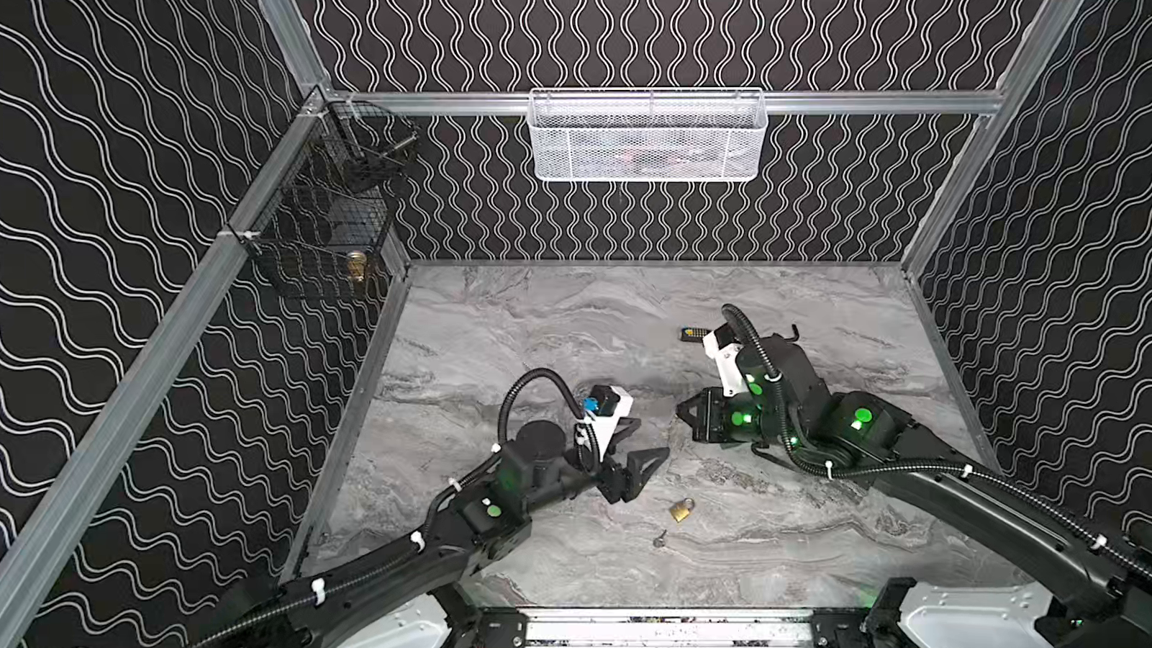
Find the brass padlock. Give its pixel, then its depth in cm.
(681, 510), 86.8 cm
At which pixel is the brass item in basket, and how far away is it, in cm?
(356, 258), 82.8 cm
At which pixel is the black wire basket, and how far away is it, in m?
(321, 215), 0.954 m
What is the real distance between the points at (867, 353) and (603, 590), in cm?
66.8
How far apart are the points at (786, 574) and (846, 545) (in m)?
0.11
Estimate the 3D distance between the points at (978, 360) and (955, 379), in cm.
7.7
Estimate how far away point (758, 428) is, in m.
0.61
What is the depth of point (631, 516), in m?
0.88
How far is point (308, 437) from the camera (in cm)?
92.3
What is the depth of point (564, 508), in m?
0.88
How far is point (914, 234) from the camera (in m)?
1.20
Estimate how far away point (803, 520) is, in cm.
86.6
